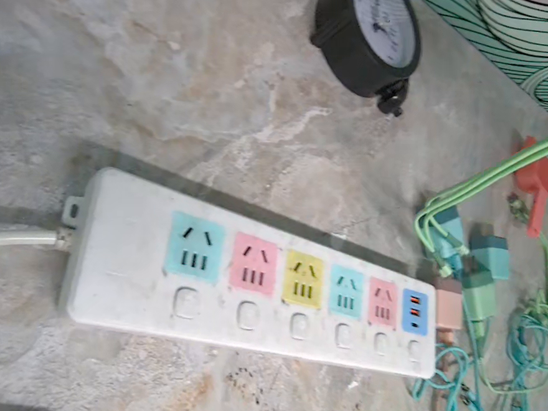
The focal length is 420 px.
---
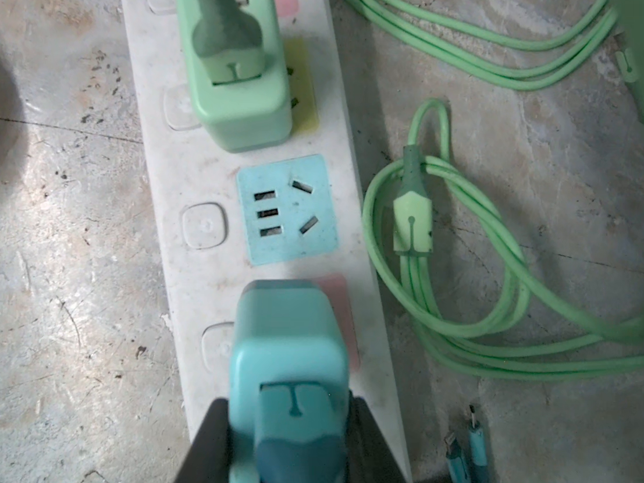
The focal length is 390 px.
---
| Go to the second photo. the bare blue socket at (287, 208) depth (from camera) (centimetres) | 14 |
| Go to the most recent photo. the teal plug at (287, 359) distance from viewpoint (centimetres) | 8 |
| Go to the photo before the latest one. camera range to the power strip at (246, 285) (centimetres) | 26 |
